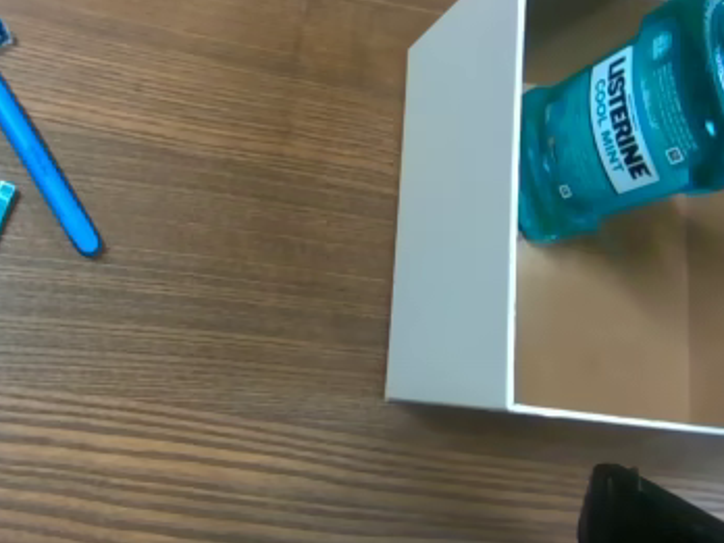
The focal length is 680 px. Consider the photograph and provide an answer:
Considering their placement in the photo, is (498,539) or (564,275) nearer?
(498,539)

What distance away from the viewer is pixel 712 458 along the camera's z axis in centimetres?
40.0

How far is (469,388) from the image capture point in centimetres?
26.1

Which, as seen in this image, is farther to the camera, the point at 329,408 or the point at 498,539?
the point at 498,539

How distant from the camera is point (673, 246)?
0.413 m

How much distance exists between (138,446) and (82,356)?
4.6 cm

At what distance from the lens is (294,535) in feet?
1.002

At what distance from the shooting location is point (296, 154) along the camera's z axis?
0.333m

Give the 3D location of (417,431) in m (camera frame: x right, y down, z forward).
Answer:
(0.025, 0.077, 0.336)

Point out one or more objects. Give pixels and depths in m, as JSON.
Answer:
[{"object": "Listerine bottle", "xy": [645, 119], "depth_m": 0.274}, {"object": "blue razor", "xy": [21, 144], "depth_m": 0.271}]

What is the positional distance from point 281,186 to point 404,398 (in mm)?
116

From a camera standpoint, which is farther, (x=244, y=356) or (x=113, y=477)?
(x=244, y=356)

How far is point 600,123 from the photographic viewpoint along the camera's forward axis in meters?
0.294

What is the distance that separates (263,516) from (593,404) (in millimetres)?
185

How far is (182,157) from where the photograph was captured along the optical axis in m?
0.311

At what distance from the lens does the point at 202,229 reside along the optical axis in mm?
309

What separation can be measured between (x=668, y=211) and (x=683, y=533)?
370 mm

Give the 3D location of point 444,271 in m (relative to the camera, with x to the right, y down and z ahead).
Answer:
(0.033, 0.000, 0.292)
